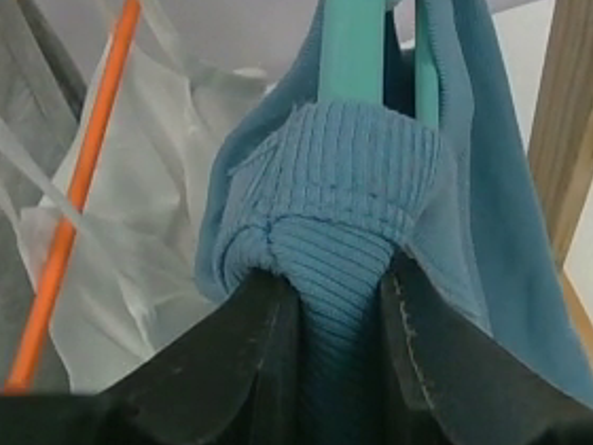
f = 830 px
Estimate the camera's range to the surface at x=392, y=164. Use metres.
0.119
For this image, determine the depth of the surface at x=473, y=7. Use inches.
7.1
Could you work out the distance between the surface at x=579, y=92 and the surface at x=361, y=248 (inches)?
12.2
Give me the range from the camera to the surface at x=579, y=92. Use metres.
0.390
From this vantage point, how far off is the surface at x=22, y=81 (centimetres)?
33.6
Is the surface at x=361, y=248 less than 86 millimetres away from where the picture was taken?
no
